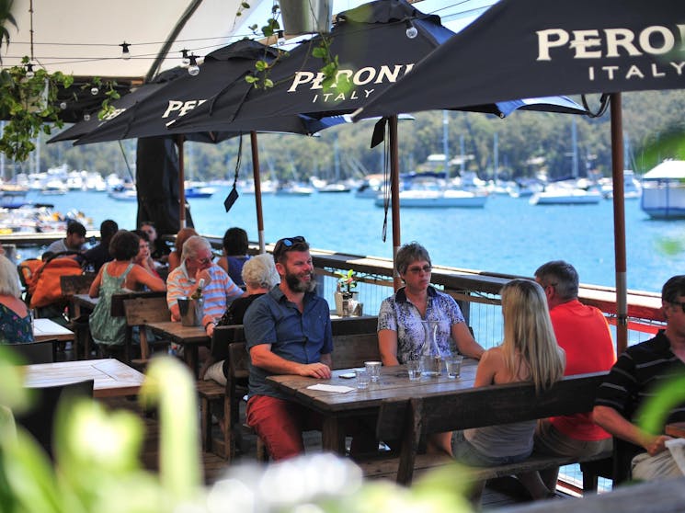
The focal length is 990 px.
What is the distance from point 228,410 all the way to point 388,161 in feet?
7.24

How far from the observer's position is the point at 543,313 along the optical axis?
12.9ft

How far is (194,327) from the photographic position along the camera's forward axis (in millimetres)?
6391

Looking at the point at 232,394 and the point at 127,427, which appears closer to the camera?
the point at 127,427

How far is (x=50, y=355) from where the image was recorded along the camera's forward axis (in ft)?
16.7

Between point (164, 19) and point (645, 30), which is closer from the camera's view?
point (645, 30)

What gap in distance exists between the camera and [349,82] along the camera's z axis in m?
5.33

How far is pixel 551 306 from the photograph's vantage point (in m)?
4.51

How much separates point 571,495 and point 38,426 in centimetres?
262

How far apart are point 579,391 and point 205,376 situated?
2.90m

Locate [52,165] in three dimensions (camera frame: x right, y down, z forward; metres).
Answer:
(-7.79, -2.46, 26.59)

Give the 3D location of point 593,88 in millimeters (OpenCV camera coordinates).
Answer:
(747, -499, 2943)

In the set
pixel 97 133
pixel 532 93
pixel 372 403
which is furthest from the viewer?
pixel 97 133

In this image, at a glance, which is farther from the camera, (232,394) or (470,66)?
(232,394)

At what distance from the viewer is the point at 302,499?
762 mm

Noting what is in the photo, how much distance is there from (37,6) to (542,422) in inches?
323

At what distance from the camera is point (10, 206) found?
134ft

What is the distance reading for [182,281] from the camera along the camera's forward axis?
21.9 ft

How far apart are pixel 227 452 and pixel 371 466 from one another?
1.76 metres

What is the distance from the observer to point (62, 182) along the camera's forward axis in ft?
157

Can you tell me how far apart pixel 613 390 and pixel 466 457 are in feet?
2.22

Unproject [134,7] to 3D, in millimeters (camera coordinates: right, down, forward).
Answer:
(-2359, -2823, 11227)

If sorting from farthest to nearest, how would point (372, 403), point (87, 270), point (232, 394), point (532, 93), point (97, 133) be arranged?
point (87, 270) → point (97, 133) → point (232, 394) → point (372, 403) → point (532, 93)
